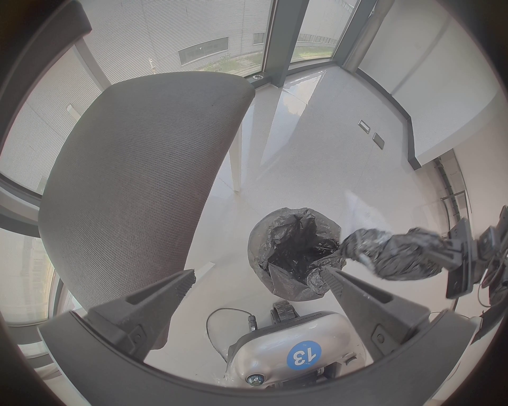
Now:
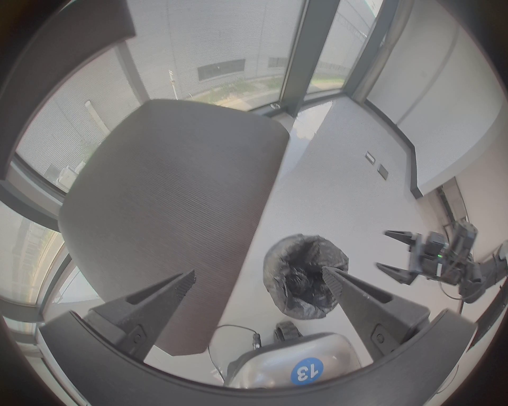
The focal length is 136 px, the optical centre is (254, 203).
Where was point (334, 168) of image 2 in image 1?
[326, 138]
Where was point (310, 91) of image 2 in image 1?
[295, 60]
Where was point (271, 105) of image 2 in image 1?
[254, 76]
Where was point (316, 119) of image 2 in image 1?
[306, 90]
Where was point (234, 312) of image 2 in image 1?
[228, 295]
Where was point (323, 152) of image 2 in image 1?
[313, 122]
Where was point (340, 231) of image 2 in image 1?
[335, 204]
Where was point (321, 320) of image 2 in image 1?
[317, 300]
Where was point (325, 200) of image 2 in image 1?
[318, 172]
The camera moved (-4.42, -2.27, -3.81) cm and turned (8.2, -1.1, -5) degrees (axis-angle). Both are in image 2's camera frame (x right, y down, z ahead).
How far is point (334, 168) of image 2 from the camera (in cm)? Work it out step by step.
Same point in image 1: (326, 138)
Lens distortion: too large to triangulate
Estimated depth ≈ 80.0 cm
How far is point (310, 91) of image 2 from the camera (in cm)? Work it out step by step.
Same point in image 1: (295, 60)
Lens distortion: too large to triangulate
Estimated depth ≈ 108.1 cm
